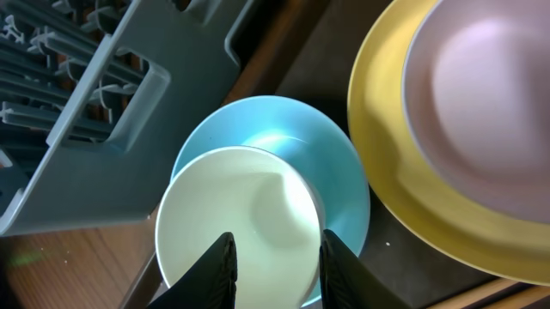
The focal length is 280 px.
The yellow plate @ (497, 243) closer than 35 centimeters to the fingertips? Answer in JSON.

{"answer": true}

